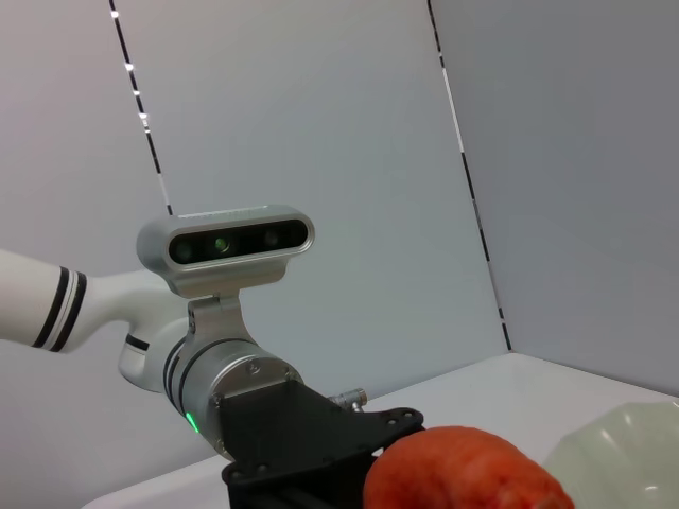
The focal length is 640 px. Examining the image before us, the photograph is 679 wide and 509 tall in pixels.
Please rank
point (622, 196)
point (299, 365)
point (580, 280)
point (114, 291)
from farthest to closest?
point (299, 365), point (580, 280), point (622, 196), point (114, 291)

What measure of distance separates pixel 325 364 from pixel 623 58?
0.509 m

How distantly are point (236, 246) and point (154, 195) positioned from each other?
1.687 ft

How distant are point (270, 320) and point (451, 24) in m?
0.451

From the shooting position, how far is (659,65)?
55.0 centimetres

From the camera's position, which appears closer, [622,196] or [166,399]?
[622,196]

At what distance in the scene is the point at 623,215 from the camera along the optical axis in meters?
0.639

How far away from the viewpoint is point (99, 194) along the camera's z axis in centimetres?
78.6

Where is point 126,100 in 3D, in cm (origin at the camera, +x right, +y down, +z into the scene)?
(-26.7, -19.0, 78.7)

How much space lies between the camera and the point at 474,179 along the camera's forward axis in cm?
88.2

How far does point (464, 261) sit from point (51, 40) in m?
0.589

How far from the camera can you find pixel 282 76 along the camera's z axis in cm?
82.9

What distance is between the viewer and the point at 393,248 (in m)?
0.874

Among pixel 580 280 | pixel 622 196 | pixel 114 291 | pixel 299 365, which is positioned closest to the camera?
pixel 114 291

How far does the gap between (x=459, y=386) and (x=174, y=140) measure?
1.562 ft

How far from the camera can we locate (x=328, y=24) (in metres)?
0.839

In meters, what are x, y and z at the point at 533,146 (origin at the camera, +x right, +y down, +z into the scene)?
(0.214, -0.126, 0.742)

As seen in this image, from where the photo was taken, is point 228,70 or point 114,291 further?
point 228,70

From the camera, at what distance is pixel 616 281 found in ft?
2.211

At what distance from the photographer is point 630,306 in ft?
2.182

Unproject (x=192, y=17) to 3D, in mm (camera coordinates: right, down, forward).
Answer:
(-190, -295, 800)

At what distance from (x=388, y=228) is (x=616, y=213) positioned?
30.9 centimetres
